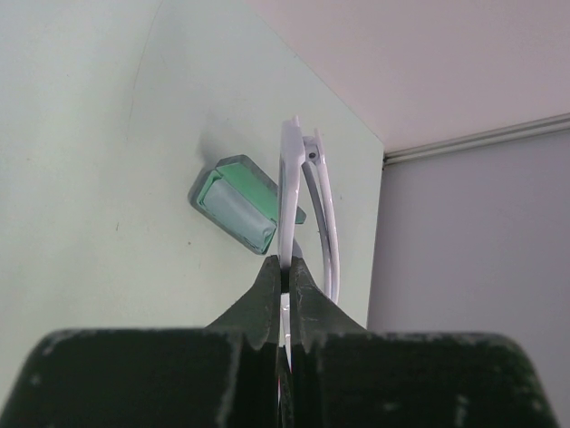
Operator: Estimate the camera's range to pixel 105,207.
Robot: 434 mm
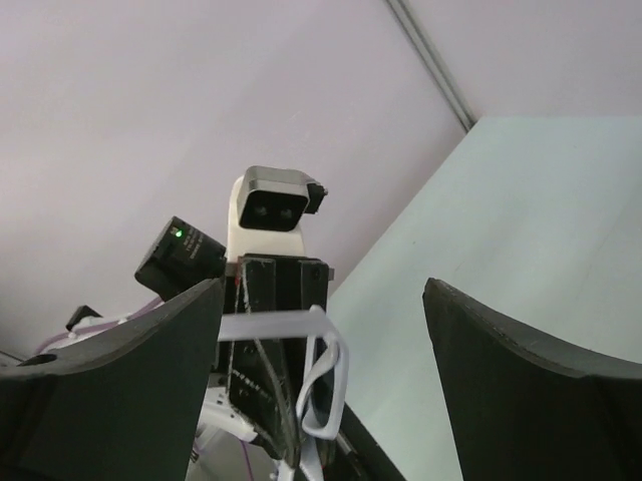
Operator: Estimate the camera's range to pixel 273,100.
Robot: 793 mm
